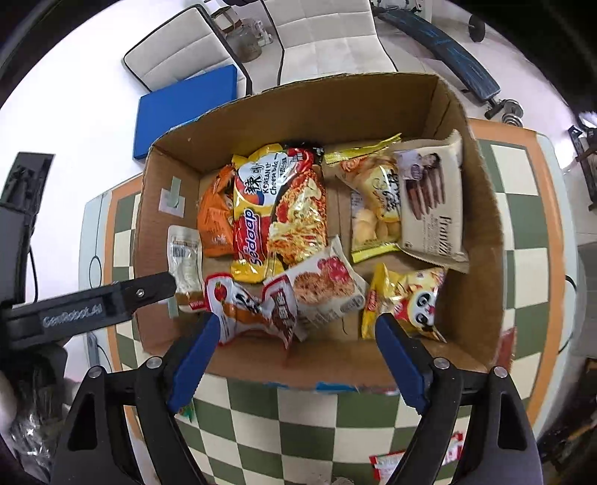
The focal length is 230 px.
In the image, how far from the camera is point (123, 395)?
5.3 centimetres

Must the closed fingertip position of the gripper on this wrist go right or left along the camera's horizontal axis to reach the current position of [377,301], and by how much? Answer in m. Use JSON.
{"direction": "right", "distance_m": 0.086}

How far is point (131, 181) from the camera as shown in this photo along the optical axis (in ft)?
1.387

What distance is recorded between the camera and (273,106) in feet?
0.697

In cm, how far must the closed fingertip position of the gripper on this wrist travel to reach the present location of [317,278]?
11.8

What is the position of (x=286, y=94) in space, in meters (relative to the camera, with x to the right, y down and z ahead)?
(-0.010, -0.163, 0.196)

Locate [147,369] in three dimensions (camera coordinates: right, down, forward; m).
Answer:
(-0.054, 0.042, 0.063)

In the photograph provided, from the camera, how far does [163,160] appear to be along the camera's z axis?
0.859ft

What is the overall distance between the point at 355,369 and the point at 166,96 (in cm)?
95.3

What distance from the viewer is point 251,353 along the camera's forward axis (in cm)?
23.1

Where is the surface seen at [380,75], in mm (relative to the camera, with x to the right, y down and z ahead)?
(82, -172, 163)

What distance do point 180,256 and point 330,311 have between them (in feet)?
0.681

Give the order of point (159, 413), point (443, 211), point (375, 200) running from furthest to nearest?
point (375, 200) > point (443, 211) > point (159, 413)

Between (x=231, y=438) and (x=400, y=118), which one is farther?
(x=231, y=438)

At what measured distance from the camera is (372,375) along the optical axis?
0.159 m

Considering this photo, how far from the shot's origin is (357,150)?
0.244m

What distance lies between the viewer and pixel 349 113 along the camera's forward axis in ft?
0.736

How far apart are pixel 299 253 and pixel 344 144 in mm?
160

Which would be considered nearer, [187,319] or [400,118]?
[400,118]

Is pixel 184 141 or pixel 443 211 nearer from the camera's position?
pixel 443 211

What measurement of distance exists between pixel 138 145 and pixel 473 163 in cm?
90.6

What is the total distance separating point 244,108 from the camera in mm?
212

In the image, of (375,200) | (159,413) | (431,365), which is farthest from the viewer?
(375,200)

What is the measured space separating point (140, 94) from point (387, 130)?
985mm

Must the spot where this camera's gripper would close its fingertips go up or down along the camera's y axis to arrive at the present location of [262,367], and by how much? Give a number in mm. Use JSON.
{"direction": "down", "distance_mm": 67}

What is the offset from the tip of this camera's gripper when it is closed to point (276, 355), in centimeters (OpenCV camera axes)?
(-2.1, 6.8, 9.3)

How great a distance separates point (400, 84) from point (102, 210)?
70.2cm
